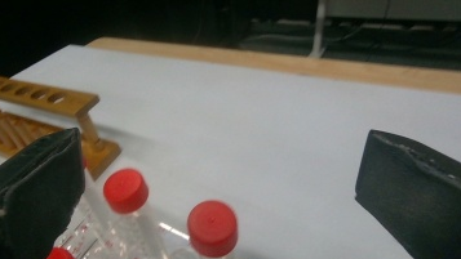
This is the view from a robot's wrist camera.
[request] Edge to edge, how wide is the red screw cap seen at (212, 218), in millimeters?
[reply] Probably around 19 mm.
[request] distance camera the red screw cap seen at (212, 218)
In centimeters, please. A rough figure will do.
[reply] About 12 cm from the camera.
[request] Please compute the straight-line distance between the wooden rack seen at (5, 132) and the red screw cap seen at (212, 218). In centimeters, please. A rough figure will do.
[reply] Close to 33 cm.
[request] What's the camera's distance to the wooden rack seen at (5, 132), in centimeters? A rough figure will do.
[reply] About 35 cm.
